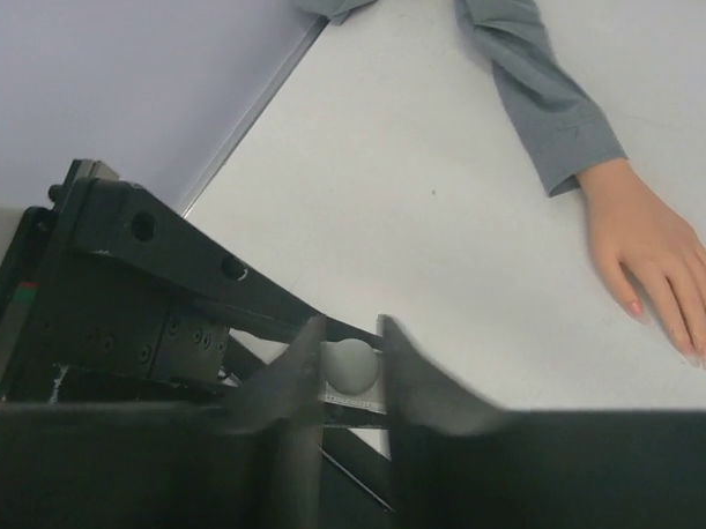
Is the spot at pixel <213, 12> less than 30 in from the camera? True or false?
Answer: True.
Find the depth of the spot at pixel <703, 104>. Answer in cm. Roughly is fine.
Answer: 47 cm.
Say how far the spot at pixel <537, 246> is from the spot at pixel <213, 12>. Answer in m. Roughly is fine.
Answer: 0.52 m.
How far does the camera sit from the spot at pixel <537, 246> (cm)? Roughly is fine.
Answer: 47 cm.
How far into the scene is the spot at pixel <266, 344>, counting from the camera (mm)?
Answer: 530 mm.
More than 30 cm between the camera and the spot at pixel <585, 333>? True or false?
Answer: True.
